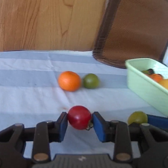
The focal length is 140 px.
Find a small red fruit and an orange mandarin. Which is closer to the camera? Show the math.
Small red fruit: pixel (79, 117), depth ≈ 14.0 cm
Orange mandarin: pixel (69, 80), depth ≈ 22.8 cm
Depths: 14.0 < 22.8
Answer: small red fruit
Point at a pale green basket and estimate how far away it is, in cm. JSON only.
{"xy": [153, 88], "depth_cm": 24.1}
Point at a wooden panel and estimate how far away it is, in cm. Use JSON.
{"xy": [13, 1], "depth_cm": 27.5}
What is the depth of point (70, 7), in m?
0.339
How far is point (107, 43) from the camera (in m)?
0.436
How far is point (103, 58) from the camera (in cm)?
43.2
